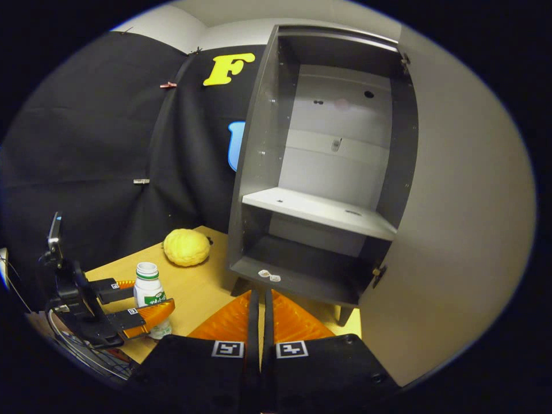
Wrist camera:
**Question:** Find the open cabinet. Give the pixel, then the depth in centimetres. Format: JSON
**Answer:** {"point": [324, 172], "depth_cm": 61.4}

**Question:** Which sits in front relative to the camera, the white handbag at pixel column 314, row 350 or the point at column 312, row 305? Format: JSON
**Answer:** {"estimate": null}

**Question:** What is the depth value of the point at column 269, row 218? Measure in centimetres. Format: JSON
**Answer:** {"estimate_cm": 69.3}

